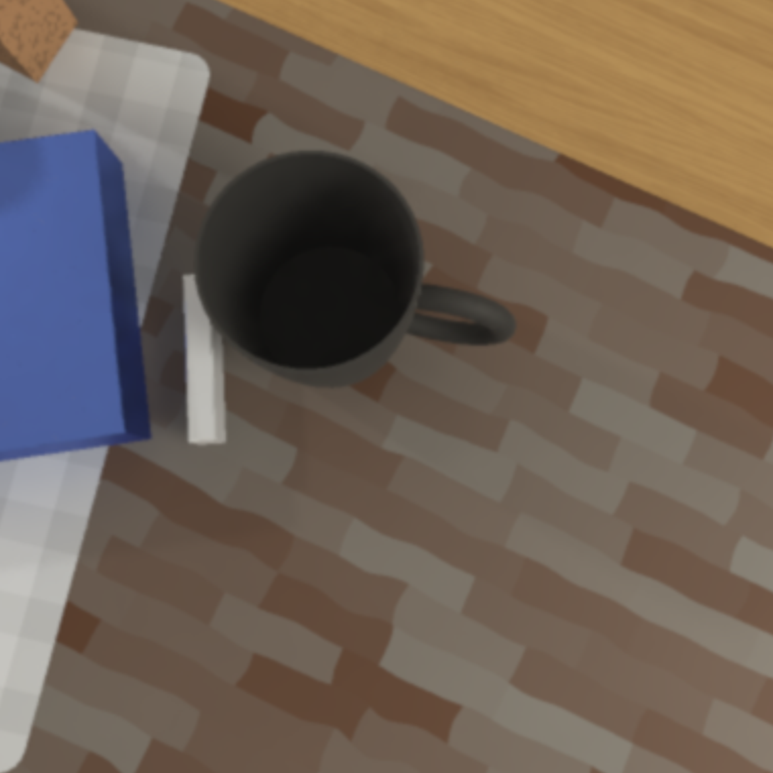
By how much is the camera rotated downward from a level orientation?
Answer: ~82 degrees
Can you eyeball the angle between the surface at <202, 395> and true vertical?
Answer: ~88 degrees
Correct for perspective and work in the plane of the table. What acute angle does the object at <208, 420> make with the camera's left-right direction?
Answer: ~86 degrees
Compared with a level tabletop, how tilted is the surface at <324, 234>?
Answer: ~83 degrees
